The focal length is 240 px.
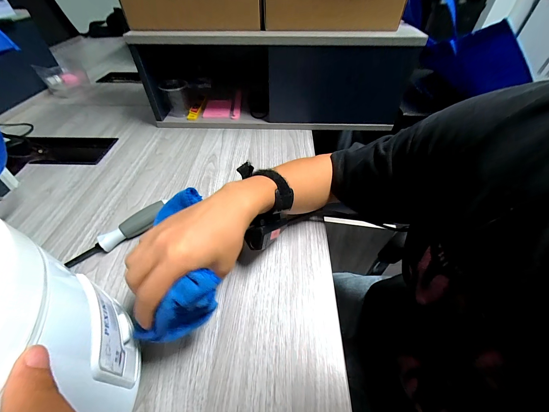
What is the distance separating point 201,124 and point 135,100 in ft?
0.983

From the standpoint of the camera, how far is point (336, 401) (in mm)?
247

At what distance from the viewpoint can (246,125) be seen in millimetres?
613

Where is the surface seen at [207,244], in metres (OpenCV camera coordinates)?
(-0.061, 0.035, 0.219)

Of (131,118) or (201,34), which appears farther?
(131,118)

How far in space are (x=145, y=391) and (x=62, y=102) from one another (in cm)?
85.5

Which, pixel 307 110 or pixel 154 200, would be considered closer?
pixel 154 200

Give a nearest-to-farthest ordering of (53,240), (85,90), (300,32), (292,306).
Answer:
(292,306), (53,240), (300,32), (85,90)

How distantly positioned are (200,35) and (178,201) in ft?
1.222

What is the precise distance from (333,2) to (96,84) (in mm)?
820

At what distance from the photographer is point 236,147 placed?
0.556 meters

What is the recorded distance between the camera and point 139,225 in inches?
14.88

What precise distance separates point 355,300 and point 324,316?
0.726ft

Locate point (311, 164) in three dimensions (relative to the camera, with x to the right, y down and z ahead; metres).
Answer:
(0.057, -0.062, 0.362)

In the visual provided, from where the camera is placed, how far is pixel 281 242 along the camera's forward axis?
377 mm

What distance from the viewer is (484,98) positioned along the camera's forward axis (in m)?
0.232

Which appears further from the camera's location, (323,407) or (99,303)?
(323,407)

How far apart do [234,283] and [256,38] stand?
0.464 m

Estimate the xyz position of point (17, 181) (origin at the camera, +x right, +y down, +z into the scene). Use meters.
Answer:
(-0.510, -0.049, 0.474)

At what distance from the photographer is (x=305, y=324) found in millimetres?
296

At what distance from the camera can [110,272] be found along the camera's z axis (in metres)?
0.345

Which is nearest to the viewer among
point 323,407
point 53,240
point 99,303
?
point 99,303

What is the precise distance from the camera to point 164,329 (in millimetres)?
224
